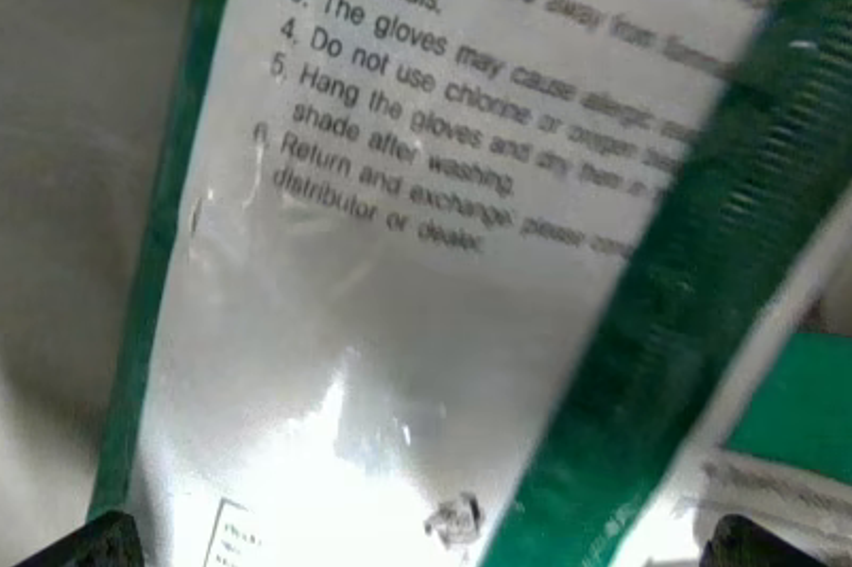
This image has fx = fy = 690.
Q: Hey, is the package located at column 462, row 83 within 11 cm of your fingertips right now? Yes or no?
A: yes
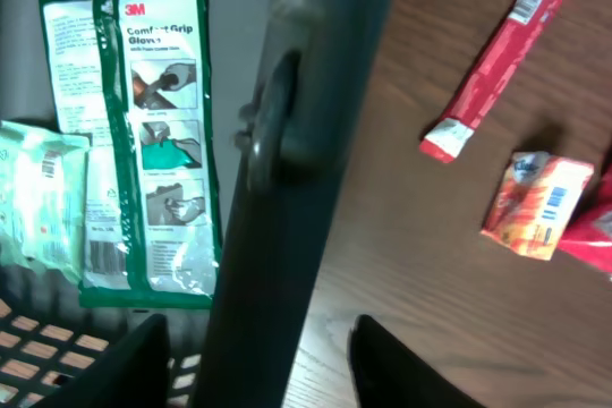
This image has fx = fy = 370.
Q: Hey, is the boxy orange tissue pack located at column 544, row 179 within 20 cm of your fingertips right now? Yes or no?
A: no
